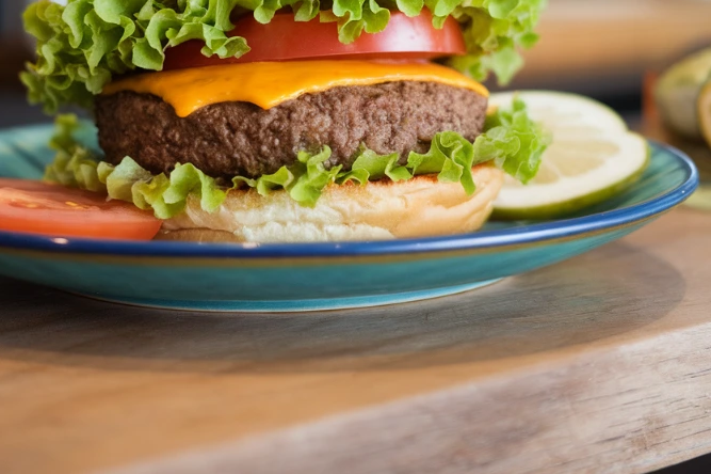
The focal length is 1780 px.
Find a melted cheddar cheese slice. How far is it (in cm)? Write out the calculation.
Position in the image: (281, 81)
Endpoints: (102, 91), (480, 84)
Size in the image = sqrt((480 - 102)^2 + (91 - 84)^2) = 378 px
Actual size ≈ 10.3 cm
Distance = focal length * actual size / size in the image = 1780 * 10.3 / 378 = 48.5 cm
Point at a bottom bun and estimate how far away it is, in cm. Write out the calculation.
Position in the image: (344, 212)
Endpoints: (162, 225), (495, 196)
Size in the image = sqrt((495 - 162)^2 + (225 - 196)^2) = 334 px
Actual size ≈ 8.9 cm
Distance = focal length * actual size / size in the image = 1780 * 8.9 / 334 = 47.4 cm
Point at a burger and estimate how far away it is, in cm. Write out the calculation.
Position in the image: (291, 62)
Endpoints: (35, 62), (521, 62)
Size in the image = 521 - 35 = 486 px
Actual size ≈ 13.4 cm
Distance = focal length * actual size / size in the image = 1780 * 13.4 / 486 = 49.1 cm
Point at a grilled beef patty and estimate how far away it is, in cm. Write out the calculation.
Position in the image: (285, 127)
Endpoints: (99, 140), (486, 108)
Size in the image = sqrt((486 - 99)^2 + (140 - 108)^2) = 388 px
Actual size ≈ 10.6 cm
Distance = focal length * actual size / size in the image = 1780 * 10.6 / 388 = 48.6 cm
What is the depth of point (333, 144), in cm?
48.3
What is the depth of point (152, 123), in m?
0.496
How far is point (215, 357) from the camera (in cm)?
41.0
